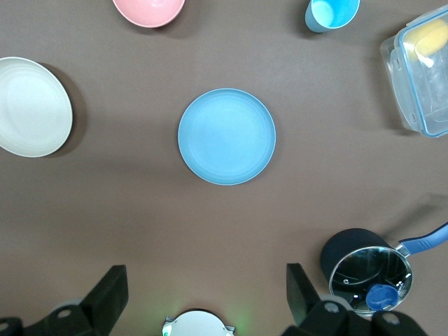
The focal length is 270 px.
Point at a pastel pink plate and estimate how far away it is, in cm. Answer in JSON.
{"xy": [145, 13], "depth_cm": 50.5}
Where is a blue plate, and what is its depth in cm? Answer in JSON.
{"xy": [226, 136], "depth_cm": 57.2}
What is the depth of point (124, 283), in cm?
14.8
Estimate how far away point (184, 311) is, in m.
0.697
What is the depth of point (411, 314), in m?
0.673
